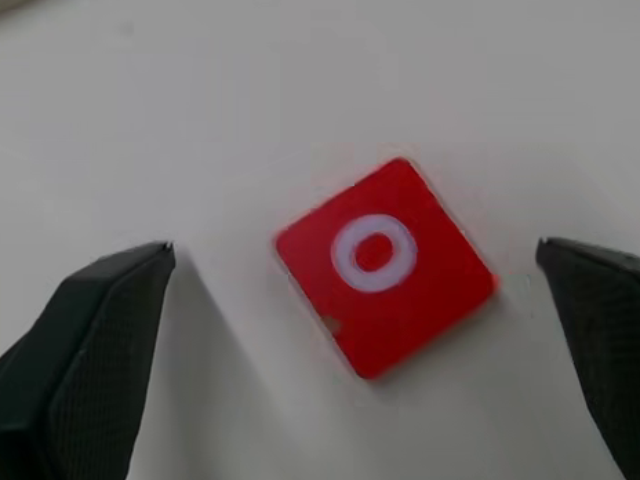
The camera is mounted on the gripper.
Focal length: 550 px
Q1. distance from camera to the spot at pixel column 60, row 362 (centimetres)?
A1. About 6.2 centimetres.

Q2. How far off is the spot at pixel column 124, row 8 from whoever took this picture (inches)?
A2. It's 5.2 inches away.

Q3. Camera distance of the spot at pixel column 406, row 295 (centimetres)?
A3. Maybe 10.6 centimetres.

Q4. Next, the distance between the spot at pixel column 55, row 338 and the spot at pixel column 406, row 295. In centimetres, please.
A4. Looks like 6.4 centimetres.

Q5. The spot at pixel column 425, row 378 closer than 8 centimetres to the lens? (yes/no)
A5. no

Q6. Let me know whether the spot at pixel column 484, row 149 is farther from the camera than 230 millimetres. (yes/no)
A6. no

